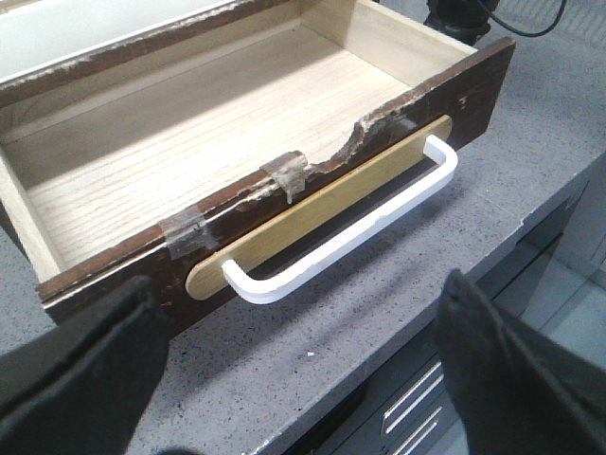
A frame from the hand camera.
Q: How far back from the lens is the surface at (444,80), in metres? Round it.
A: 0.28m
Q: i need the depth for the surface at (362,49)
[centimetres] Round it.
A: 42cm
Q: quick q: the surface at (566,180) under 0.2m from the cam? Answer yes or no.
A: No
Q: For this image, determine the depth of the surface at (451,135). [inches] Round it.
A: 13in
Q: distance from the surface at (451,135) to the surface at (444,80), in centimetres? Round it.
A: 5cm
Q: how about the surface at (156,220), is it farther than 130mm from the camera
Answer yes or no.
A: Yes
